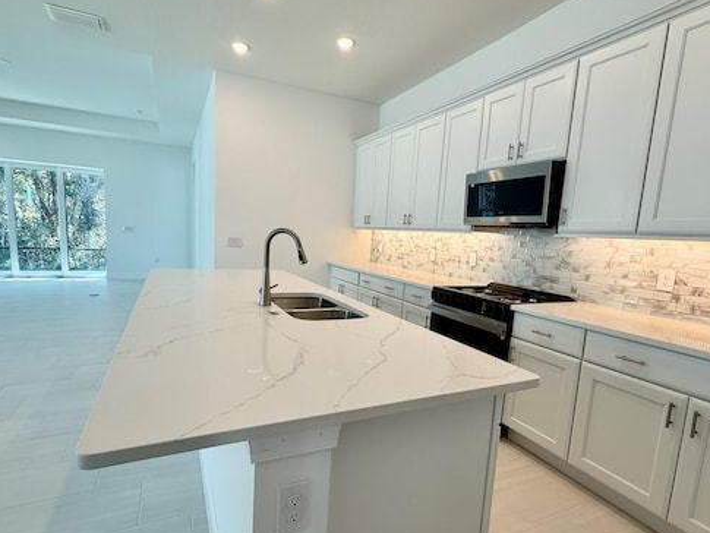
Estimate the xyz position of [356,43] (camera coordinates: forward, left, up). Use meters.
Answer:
(3.30, 0.00, 1.82)

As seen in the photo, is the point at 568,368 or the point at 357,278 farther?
the point at 357,278

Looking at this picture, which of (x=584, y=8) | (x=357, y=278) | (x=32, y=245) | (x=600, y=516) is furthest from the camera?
(x=32, y=245)

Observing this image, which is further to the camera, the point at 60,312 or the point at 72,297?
the point at 72,297

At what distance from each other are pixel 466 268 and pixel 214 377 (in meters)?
2.93

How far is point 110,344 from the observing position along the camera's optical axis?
3959mm

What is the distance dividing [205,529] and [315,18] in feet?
10.7

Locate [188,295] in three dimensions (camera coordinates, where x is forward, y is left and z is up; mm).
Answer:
(2034, 885, -157)

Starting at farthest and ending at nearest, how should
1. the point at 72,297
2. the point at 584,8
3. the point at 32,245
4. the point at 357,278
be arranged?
the point at 32,245 → the point at 72,297 → the point at 357,278 → the point at 584,8

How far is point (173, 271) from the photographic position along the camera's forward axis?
2891mm

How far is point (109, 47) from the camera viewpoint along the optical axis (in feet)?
12.4

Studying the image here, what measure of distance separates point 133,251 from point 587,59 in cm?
820

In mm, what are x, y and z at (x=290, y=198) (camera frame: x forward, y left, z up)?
(4334, 720, 737)

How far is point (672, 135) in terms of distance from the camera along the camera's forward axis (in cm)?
193

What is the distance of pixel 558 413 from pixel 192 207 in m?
7.79

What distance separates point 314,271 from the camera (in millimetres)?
4632

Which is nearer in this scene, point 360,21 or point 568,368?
point 568,368

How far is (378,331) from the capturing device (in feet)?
5.01

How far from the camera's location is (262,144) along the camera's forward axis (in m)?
4.15

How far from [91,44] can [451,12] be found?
3417 mm

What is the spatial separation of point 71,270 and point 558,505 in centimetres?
940

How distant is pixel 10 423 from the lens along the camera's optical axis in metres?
2.36

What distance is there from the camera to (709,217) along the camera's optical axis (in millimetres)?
1774
